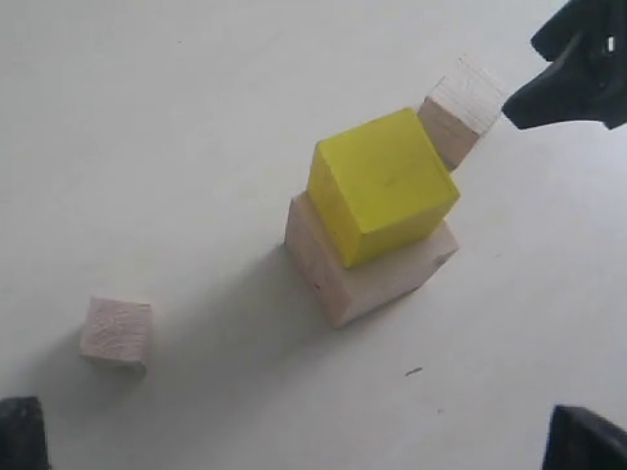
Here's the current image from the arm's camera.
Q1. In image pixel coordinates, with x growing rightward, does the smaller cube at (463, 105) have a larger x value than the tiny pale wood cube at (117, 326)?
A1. yes

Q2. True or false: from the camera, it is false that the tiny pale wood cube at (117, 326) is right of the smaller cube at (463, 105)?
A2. true

